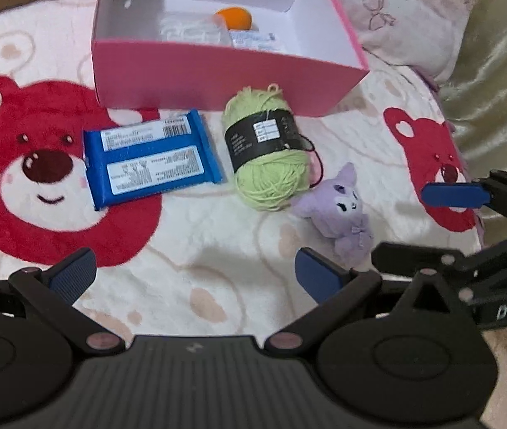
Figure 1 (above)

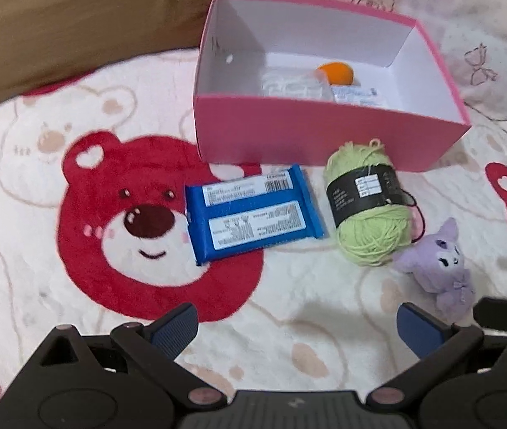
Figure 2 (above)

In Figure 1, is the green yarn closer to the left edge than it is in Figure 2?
yes
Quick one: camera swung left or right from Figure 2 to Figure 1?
right
